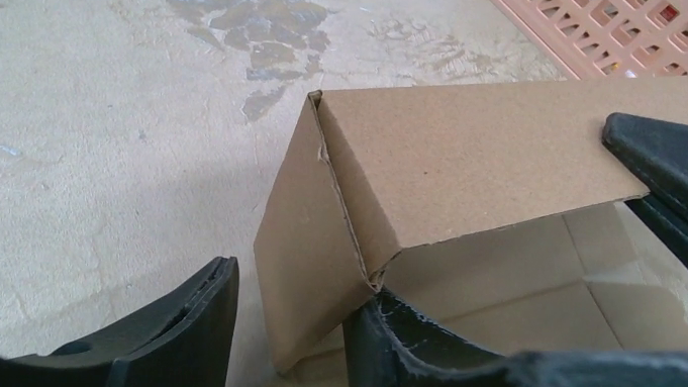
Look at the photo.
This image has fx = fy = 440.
Should you shift left or right to be lined up with the brown cardboard paper box located at x=450, y=186?
Answer:
Right.
What is the projected distance from the fingertips to the peach perforated file organizer located at x=622, y=7 along the approach direction in cm?
Answer:
21 centimeters.
Is the peach perforated file organizer located at x=622, y=7 further left than the gripper is? True or false?
Answer:
False.
